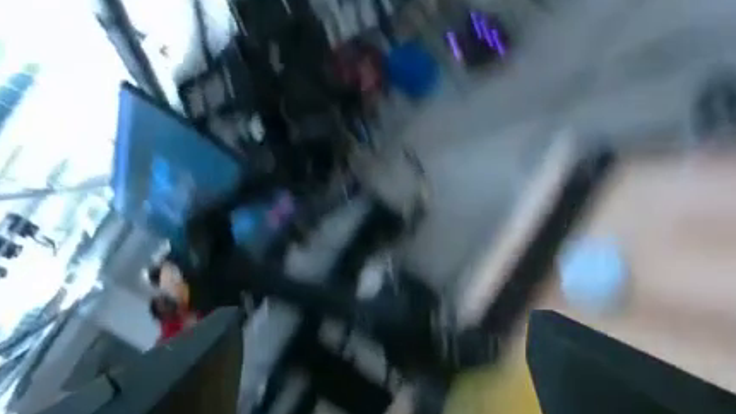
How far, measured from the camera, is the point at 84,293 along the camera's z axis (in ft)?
14.547

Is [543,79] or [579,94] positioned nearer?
[579,94]

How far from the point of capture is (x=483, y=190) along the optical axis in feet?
12.016

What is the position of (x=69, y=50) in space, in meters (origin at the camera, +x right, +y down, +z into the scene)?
(-1.908, -0.999, 3.466)

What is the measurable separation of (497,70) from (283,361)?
428.1 cm

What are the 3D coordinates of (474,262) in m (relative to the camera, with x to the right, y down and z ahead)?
(0.583, 0.310, 3.099)

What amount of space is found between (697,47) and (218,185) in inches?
93.36

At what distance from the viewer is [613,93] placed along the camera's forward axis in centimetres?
297.3

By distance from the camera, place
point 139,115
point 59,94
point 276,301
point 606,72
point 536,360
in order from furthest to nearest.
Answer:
point 59,94 > point 606,72 > point 139,115 > point 276,301 > point 536,360

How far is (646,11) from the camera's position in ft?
10.726

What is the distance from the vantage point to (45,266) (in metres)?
4.190

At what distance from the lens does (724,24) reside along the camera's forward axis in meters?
2.509

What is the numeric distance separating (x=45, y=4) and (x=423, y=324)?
350.5 centimetres

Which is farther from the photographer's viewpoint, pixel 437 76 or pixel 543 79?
pixel 437 76

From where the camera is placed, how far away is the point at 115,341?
15.105 feet

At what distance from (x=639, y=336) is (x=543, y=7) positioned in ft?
15.930

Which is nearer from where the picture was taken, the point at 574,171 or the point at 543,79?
the point at 574,171

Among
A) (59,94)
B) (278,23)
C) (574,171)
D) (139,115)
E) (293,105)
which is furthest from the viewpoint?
(59,94)

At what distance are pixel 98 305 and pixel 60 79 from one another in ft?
6.517

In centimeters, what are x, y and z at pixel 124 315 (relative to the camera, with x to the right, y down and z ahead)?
(-211.7, 94.0, 463.6)

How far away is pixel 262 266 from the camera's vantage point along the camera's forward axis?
71.0 centimetres

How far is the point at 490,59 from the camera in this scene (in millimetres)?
5108

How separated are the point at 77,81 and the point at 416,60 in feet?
10.031
